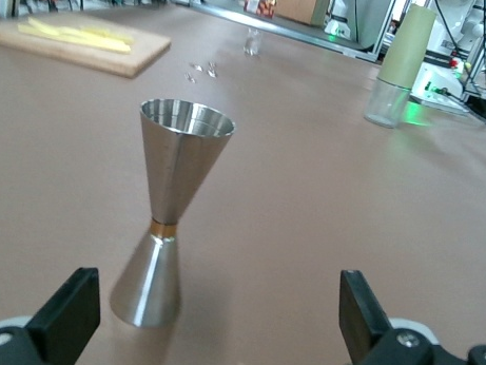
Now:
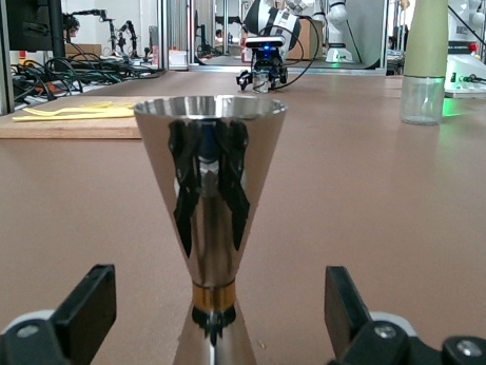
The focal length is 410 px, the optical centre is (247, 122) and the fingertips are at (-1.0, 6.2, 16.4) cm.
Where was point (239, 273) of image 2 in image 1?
[184, 216]
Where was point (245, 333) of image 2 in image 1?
[176, 255]
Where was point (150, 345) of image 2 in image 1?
[112, 248]
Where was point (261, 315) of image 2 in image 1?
[192, 247]
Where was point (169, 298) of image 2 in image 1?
[132, 221]
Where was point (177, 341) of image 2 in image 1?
[133, 250]
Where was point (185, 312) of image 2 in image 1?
[140, 233]
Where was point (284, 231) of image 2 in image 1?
[227, 191]
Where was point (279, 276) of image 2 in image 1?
[213, 224]
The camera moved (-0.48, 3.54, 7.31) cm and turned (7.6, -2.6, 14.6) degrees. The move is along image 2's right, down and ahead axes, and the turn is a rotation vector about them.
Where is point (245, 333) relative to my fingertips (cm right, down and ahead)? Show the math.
Match in image 1: (176, 255)
Lens distortion: small
Corrected for the turn = (176, 255) rotated by (-7.6, 2.6, -14.6) degrees = (236, 329)
Parallax in x = 236 - 245 = -9 px, too small to triangulate
Estimated depth ≈ 14.7 cm
Right of the camera = (x - centre x) * depth / focal length = (245 - 247) * 14.7 / 410 = -0.1 cm
Down from the camera = (y - centre y) * depth / focal length = (333 - 122) * 14.7 / 410 = 7.6 cm
Offset = (right, down, depth) - fingertips = (-0.1, 7.6, 14.7) - (-1.0, 6.2, 16.4) = (0.9, 1.4, -1.7) cm
Would the fingertips close on that exact spot? maybe
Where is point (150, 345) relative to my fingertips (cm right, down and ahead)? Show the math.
Match in image 1: (112, 248)
Lens distortion: small
Corrected for the turn = (112, 248) rotated by (-7.6, 2.6, -14.6) degrees = (170, 338)
Parallax in x = 170 - 150 = 20 px
Pixels from centre = 170 - 247 = -77 px
Depth = (focal length * move right - pixels from centre * move ahead) / parallax = (410 * (-0.48) - (-77) * 7.31) / 20 = (-196.8 - (-562.87)) / 20 = 366.07 / 20 = 18.3 cm
Right of the camera = (x - centre x) * depth / focal length = (150 - 247) * 18.3 / 410 = -4.3 cm
Down from the camera = (y - centre y) * depth / focal length = (345 - 122) * 18.3 / 410 = 10.0 cm
Offset = (right, down, depth) - fingertips = (-4.3, 10.0, 18.3) - (-1.0, 6.2, 16.4) = (-3.3, 3.8, 1.9) cm
Would the fingertips close on that exact spot? no
